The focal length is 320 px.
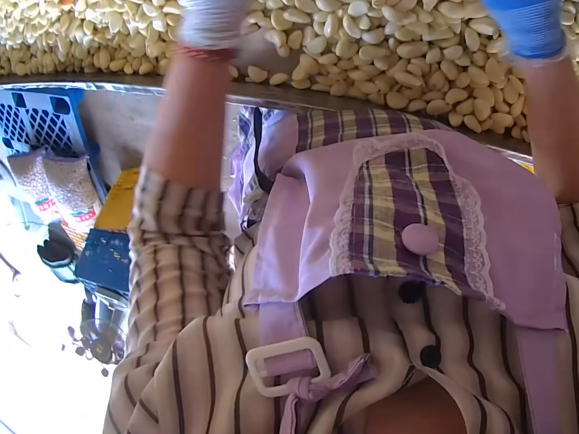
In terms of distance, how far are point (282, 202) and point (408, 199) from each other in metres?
0.085

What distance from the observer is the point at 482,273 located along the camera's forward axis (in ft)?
0.472

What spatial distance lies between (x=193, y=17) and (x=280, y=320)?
0.209m

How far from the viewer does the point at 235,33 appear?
0.680 ft

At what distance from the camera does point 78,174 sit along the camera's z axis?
1984mm

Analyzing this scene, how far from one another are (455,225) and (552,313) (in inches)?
3.24

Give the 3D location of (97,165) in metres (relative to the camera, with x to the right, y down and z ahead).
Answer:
(-1.579, -0.366, 2.211)

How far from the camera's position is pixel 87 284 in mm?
1876

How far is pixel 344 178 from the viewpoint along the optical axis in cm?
18.5

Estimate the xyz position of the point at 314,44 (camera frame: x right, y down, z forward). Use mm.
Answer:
(21, -199, 332)

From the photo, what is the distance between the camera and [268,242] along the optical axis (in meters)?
0.193

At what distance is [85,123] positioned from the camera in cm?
176.1

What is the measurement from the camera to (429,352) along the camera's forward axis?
0.457 feet

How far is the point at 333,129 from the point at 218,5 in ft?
0.553

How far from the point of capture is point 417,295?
16.0 centimetres

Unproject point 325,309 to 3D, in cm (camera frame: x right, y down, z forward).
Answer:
(1.8, 5.0, 16.8)
